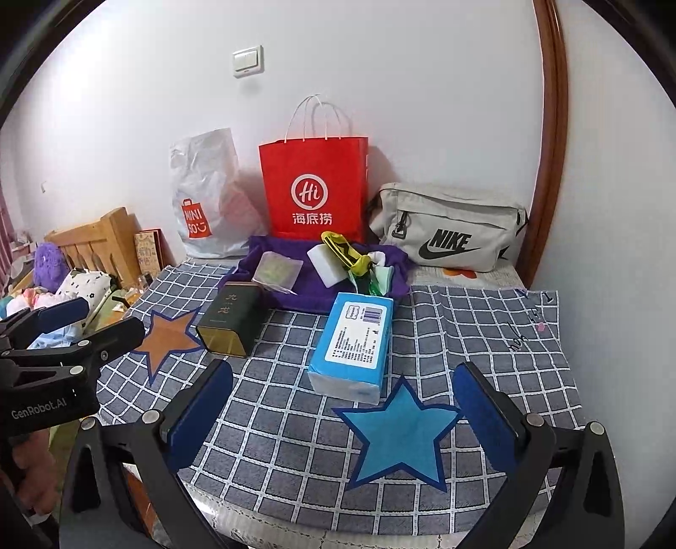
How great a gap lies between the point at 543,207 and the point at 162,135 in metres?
1.182

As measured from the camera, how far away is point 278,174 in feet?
1.756

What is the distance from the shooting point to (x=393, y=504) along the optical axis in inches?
7.96

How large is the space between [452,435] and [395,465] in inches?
3.15

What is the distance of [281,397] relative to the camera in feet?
1.059

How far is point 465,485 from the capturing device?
209 mm

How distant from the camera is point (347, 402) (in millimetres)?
320

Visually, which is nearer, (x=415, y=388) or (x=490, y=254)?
(x=415, y=388)

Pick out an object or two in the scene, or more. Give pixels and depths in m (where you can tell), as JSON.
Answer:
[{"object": "white sponge block", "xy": [328, 264], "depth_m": 0.482}, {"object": "clear pouch", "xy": [278, 270]}, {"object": "purple towel", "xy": [304, 287], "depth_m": 0.516}, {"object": "blue tissue pack", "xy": [353, 344], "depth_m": 0.328}, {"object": "checked cloth", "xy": [465, 338], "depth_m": 0.394}, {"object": "green tin", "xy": [230, 323], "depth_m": 0.353}]

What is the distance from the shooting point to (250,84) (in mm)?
501

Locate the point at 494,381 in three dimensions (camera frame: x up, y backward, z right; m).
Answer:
(-0.141, -0.322, 0.226)

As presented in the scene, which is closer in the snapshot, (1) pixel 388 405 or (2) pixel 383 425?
(2) pixel 383 425

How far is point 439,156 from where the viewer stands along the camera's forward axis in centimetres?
56.0

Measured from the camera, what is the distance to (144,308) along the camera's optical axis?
0.457 m

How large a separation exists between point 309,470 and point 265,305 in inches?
11.45

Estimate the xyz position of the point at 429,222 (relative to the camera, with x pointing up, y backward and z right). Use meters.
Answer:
(0.139, -0.527, 0.186)

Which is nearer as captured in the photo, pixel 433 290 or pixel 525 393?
pixel 525 393

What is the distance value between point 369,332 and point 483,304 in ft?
0.913
